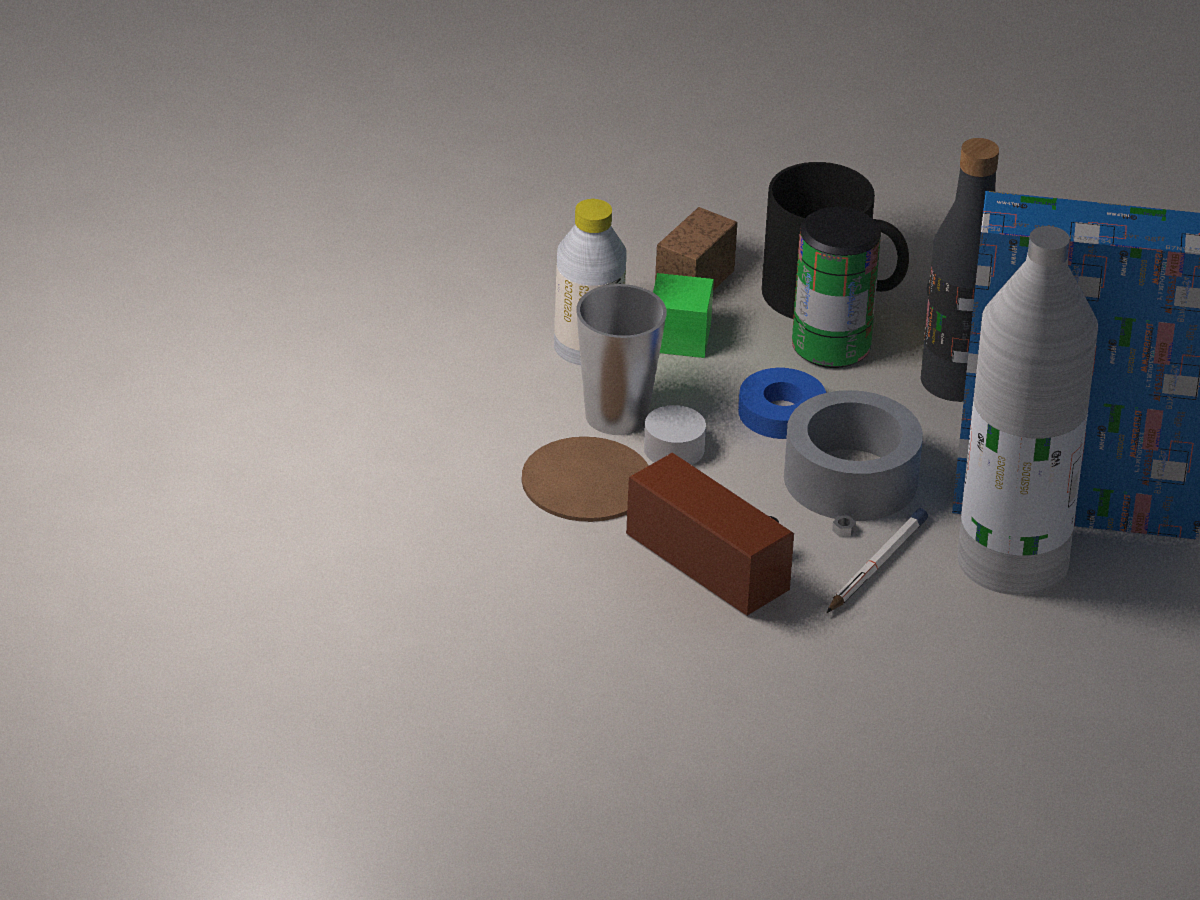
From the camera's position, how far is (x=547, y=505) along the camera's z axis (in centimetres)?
382.9

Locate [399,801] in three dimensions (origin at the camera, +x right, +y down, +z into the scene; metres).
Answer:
(-0.147, 0.259, 3.556)

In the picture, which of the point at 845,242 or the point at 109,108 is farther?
the point at 109,108

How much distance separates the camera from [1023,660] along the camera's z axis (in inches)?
145.94

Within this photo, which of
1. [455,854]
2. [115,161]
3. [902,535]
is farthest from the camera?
[115,161]

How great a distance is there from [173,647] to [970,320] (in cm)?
71.2

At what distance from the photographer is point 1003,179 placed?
13.830 ft

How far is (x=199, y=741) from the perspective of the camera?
3.600 meters

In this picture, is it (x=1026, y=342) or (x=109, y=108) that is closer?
(x=1026, y=342)

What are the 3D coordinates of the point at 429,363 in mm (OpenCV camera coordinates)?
(-140, -71, 3977)

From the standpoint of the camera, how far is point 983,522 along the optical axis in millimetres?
3739

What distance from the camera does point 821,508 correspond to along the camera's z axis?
383.4 cm

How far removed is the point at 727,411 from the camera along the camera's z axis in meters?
3.940

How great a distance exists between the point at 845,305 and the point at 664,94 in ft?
1.410

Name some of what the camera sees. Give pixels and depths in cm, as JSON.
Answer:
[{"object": "block", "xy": [709, 533], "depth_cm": 372.6}, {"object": "bottle", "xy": [584, 269], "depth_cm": 392.3}]

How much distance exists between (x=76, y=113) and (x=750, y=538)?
86.1 cm

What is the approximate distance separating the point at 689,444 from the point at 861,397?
144 mm

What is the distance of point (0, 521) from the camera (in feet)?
12.453
